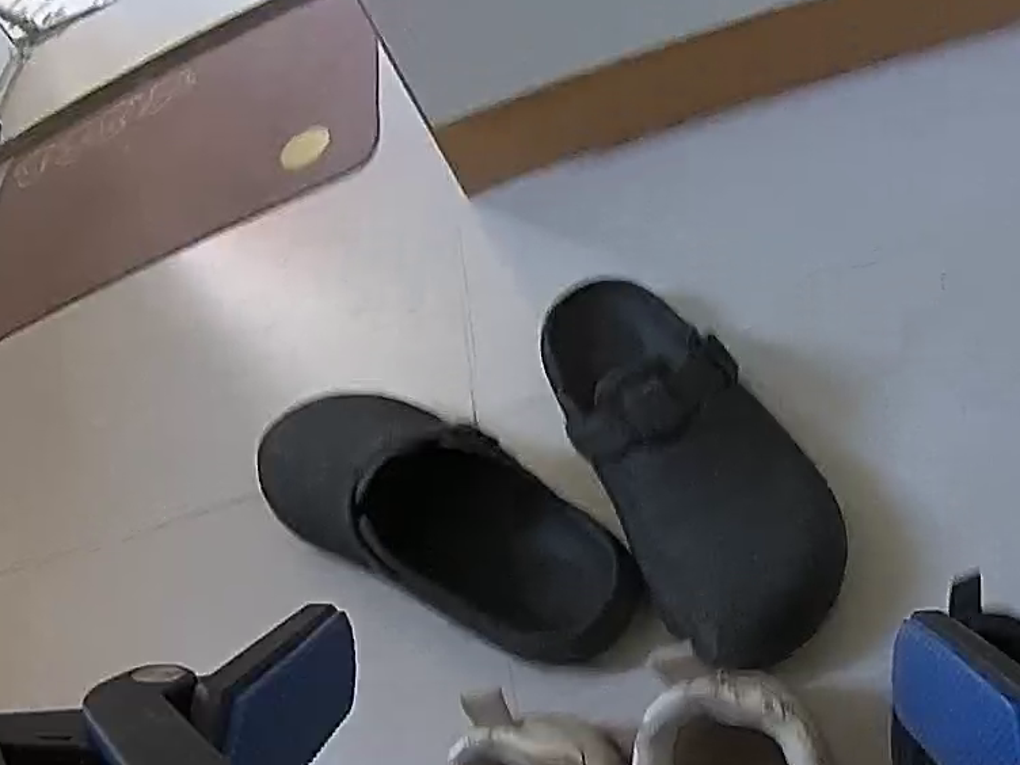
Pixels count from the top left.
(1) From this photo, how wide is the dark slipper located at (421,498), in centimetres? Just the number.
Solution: 10.4
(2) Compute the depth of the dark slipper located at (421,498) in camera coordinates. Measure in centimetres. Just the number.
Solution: 61.0
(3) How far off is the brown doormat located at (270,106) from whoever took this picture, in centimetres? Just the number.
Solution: 102.4
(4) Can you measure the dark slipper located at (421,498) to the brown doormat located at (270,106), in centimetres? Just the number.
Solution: 62.0
